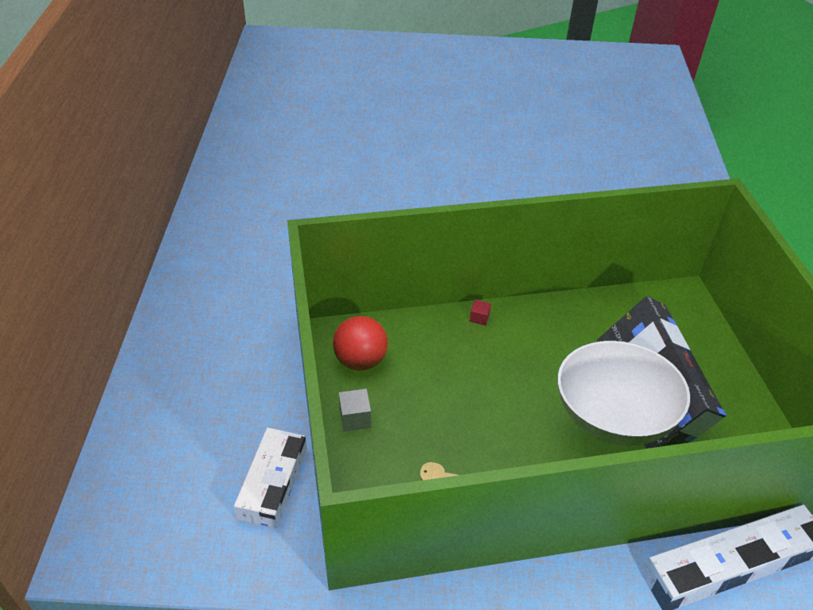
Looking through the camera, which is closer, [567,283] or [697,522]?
[697,522]

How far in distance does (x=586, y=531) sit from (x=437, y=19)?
2855mm

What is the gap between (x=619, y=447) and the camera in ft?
3.213

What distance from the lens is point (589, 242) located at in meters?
1.104

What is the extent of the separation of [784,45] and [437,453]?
10.924 feet

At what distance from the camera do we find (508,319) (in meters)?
1.122

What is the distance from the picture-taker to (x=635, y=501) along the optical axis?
0.827 m

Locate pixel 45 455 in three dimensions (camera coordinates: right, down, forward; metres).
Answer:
(-0.384, 0.160, 0.865)

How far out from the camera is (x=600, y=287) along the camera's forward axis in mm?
1171

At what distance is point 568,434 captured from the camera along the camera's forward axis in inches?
38.99

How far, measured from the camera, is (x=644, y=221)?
109.3 cm

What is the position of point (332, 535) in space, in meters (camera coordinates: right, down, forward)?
(-0.070, 0.218, 0.768)

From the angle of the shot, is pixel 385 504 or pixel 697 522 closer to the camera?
pixel 385 504

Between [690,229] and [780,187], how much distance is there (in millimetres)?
1984

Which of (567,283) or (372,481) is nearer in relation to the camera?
(372,481)

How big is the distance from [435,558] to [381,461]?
152 millimetres

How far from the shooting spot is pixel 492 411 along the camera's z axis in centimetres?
101.1
